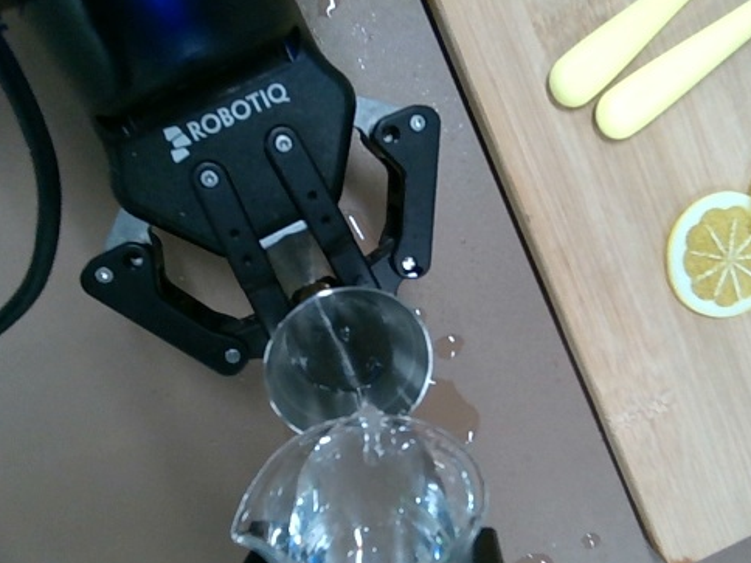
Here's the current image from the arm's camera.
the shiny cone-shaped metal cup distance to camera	6.4 inches
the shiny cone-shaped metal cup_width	1.7 inches
